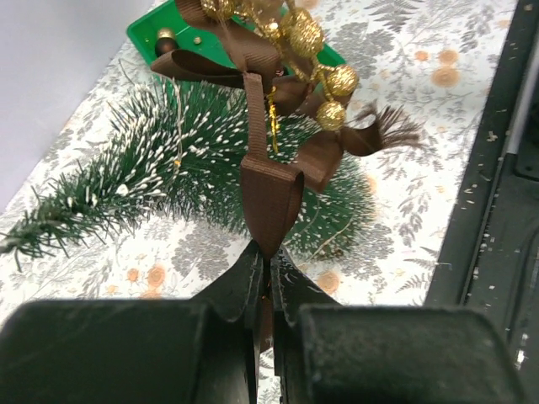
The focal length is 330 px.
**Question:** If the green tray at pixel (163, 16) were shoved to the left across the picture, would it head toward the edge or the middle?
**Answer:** the edge

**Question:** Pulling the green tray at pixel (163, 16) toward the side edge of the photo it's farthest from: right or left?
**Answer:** right

